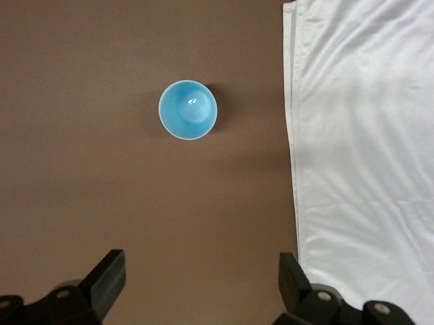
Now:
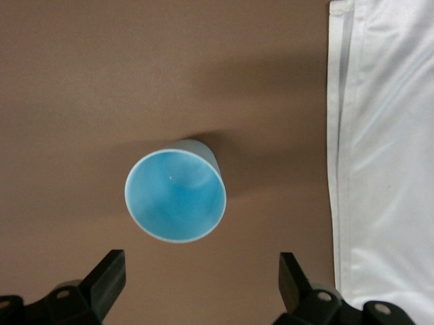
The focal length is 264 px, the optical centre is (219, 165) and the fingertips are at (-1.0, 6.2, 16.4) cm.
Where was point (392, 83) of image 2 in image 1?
[322, 54]
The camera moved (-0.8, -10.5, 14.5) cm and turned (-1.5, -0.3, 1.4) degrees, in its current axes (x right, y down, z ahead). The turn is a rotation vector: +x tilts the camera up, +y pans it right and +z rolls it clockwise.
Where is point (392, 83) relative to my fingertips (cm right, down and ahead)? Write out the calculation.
Same point in image 1: (322, 54)
Lens distortion: small
Corrected for the turn = (322, 54) rotated by (1.5, 0.3, -1.4) degrees = (322, 43)
Disparity in x = 322 - 392 = -70 px
Pixels from centre = 322 - 219 = 103 px
Depth = (focal length * move right - pixels from centre * move ahead) / disparity = (264 * (-0.8) - 103 * 14.5) / (-70) = (-211.2 - 1493.5) / (-70) = -1704.7 / (-70) = 24.4 cm
Right of the camera ≈ 16.3 cm
Down from the camera ≈ -7.6 cm
Offset = (right, down, depth) - fingertips = (16.3, -7.6, 24.4) - (-1.0, 6.2, 16.4) = (17.3, -13.8, 8.0) cm
Between the fingers? no
